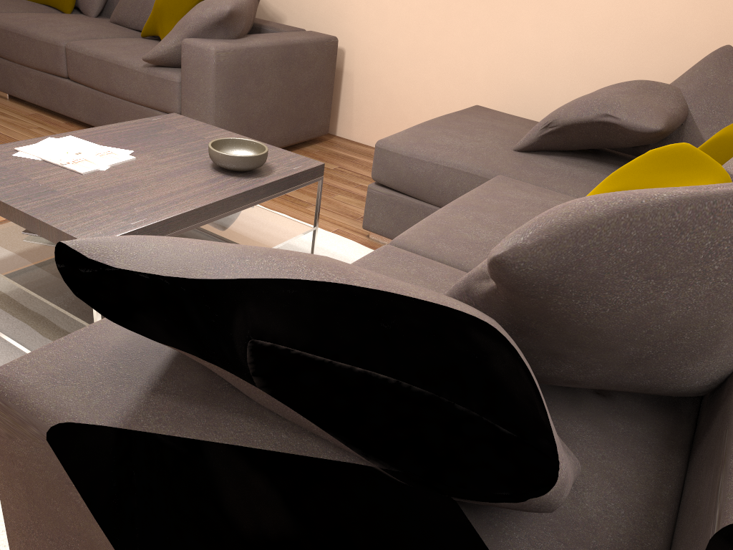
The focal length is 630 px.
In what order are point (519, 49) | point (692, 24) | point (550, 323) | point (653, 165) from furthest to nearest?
1. point (519, 49)
2. point (692, 24)
3. point (653, 165)
4. point (550, 323)

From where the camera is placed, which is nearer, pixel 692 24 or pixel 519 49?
pixel 692 24

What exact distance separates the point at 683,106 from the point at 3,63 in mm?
4380

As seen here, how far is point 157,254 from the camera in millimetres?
912

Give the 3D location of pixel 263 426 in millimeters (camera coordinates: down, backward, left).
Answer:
(216, -907, 148)

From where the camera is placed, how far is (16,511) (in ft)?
3.32

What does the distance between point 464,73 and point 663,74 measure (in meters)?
1.23

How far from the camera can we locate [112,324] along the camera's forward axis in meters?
1.08

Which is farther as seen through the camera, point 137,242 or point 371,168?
point 371,168

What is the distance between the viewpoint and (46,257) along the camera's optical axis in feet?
7.22

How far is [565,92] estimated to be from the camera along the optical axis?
156 inches

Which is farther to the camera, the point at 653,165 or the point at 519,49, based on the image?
the point at 519,49

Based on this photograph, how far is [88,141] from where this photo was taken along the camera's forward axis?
2444mm

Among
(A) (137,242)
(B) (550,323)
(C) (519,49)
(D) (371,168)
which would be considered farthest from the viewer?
(D) (371,168)

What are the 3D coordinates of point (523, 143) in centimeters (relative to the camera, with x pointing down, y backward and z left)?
(-62, -301, -74)

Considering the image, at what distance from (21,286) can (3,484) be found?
46.9 inches

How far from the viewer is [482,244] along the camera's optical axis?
2.06 meters

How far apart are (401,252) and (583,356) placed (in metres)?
0.92

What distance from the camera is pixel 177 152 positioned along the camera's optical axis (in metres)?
2.47

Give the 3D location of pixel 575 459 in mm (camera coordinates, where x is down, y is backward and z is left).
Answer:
(320, -1104, -363)

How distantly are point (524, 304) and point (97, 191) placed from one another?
1546 millimetres

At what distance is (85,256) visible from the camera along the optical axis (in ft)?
3.02

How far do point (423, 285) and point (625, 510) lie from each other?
0.80 metres
